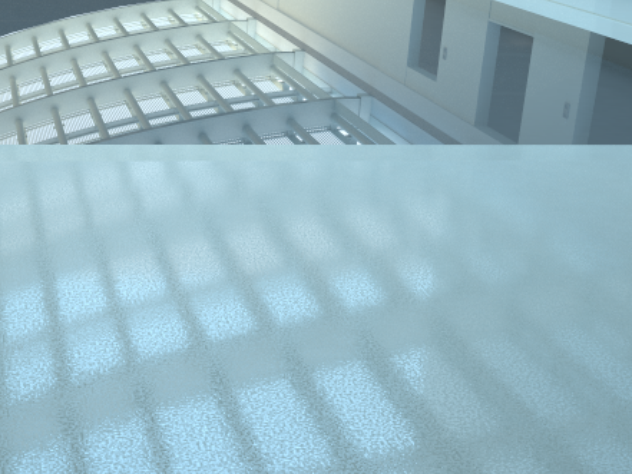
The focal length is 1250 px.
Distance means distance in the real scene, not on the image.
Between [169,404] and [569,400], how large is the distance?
1278mm

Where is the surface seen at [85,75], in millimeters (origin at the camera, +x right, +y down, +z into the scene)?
(-1733, -1210, 9446)

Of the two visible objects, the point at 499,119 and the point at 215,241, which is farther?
the point at 499,119

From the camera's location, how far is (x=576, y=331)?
4.69m

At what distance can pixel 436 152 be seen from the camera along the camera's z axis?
755 cm

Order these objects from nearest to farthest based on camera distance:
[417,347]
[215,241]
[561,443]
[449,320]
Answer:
[561,443], [417,347], [449,320], [215,241]

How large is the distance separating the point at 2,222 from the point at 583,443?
9.44 feet

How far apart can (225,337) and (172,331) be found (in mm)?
190

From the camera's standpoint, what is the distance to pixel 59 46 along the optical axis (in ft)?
35.1

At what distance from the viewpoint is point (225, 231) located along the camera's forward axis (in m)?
5.61

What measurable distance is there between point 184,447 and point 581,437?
1195 mm

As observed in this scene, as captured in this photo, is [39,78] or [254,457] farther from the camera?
[39,78]

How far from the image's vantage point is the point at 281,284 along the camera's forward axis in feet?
16.3

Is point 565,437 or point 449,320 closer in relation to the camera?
point 565,437

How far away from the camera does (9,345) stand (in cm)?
414

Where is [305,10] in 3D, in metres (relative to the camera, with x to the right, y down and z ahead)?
(-0.14, -2.40, 13.89)

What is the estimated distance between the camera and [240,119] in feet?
26.9

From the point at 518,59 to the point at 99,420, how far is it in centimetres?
826

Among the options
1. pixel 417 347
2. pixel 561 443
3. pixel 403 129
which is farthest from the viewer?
pixel 403 129

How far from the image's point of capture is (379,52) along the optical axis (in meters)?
11.3

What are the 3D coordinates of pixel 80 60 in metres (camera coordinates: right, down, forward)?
(-1.88, -1.40, 10.05)

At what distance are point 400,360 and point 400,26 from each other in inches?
358

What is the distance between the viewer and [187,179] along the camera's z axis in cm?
646
